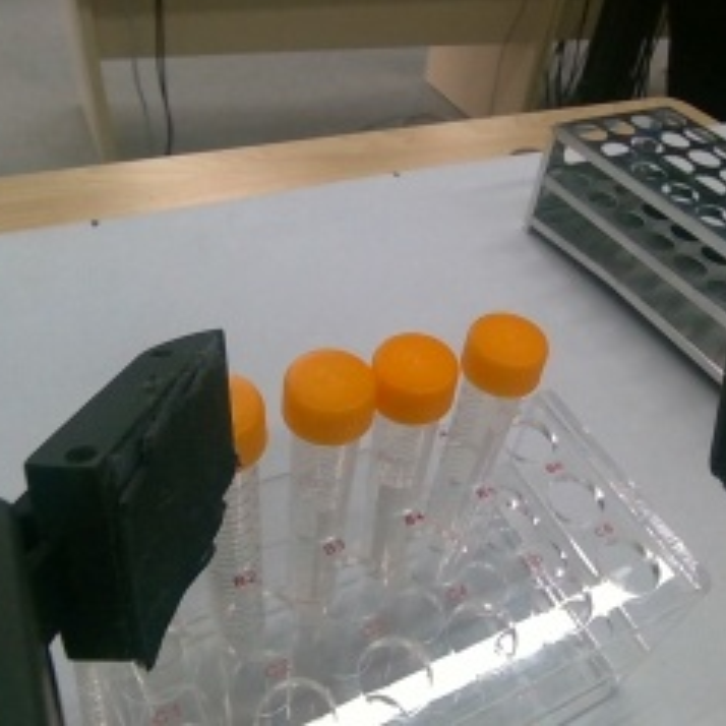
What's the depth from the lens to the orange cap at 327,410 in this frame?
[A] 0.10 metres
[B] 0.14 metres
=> B
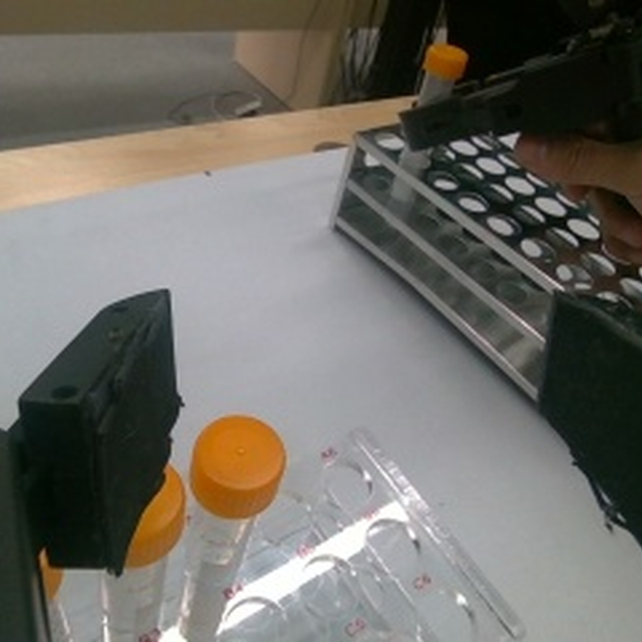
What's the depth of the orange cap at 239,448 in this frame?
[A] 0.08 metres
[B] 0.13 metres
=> B
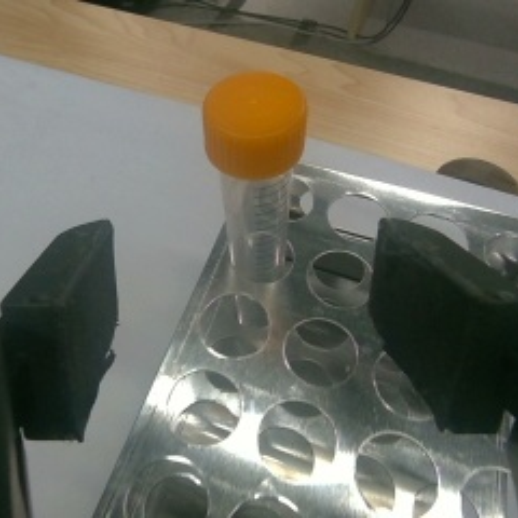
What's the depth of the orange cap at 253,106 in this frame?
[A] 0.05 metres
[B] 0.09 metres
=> B
